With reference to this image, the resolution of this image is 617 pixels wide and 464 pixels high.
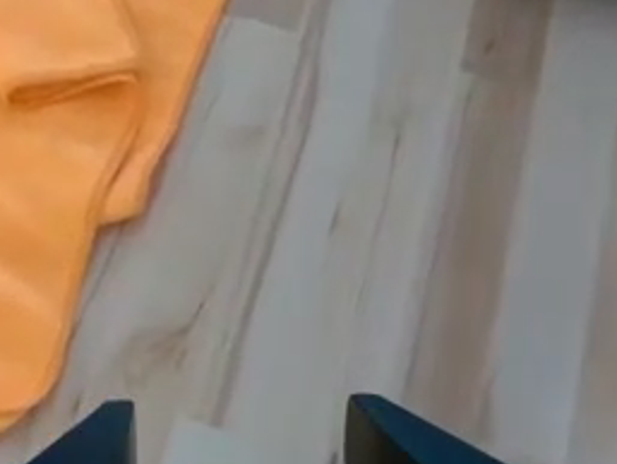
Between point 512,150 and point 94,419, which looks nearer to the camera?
point 94,419

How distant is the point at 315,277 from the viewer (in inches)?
14.95

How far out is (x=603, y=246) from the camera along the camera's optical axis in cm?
41.9

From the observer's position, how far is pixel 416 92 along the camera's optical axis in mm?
432

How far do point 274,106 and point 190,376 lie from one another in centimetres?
14.8

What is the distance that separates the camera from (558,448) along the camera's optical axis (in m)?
0.373

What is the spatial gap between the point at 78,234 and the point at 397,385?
163 mm

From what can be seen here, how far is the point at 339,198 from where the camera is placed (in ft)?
1.309

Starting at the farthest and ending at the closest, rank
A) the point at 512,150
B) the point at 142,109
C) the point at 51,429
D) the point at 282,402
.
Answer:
the point at 512,150 → the point at 142,109 → the point at 282,402 → the point at 51,429

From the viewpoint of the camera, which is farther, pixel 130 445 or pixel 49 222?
pixel 49 222

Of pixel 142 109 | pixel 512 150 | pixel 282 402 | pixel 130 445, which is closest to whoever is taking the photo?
pixel 130 445

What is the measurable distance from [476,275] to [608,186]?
90mm

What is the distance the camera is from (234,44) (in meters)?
0.421

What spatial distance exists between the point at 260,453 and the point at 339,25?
9.16 inches

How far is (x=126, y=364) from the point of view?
0.344 metres

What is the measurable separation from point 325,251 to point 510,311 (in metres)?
0.093

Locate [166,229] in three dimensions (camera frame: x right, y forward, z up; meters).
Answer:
(-0.069, 0.373, 0.001)

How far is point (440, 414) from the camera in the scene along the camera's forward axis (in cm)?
36.7

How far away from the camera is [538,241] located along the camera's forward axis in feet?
1.352

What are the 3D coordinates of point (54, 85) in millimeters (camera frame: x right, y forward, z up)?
(-124, 369, 72)

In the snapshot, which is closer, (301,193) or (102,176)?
(102,176)

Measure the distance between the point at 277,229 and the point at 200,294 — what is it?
0.167 feet

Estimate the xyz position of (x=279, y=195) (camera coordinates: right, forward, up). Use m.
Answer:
(-0.016, 0.393, 0.017)
